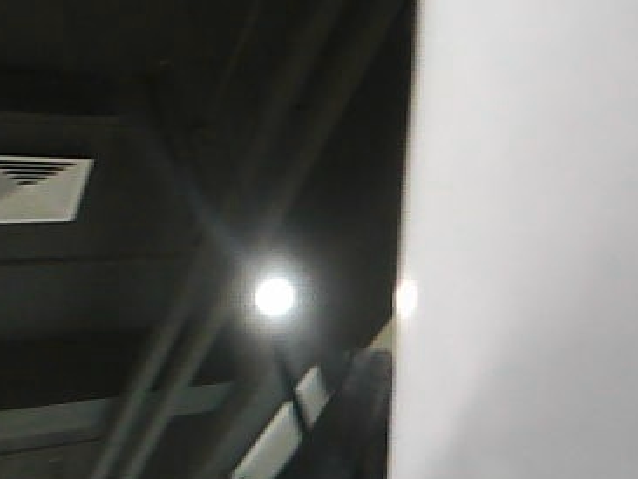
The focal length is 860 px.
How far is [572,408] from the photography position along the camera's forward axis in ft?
0.21

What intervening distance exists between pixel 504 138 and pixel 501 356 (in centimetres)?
1.8

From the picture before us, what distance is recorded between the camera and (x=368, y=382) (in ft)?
0.36

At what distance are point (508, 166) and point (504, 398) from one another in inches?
0.75

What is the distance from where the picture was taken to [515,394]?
2.73 inches

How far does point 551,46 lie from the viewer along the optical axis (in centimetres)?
6.1

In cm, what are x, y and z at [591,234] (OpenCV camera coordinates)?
(1.9, 0.0, 5.9)

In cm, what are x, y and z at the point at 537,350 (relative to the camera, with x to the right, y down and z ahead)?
(1.7, 0.9, 6.6)

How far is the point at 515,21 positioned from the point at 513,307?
23 millimetres

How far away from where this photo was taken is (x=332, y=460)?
0.09 m

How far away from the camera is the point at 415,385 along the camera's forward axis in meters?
0.08

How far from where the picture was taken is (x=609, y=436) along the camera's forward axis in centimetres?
6.0

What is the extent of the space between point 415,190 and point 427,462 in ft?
0.09

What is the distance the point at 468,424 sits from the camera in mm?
75

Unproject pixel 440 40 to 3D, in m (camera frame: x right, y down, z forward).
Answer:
(0.011, -0.018, 0.078)

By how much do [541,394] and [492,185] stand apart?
17mm

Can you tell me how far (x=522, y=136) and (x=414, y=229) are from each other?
2.3cm

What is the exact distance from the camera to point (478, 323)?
7.3cm
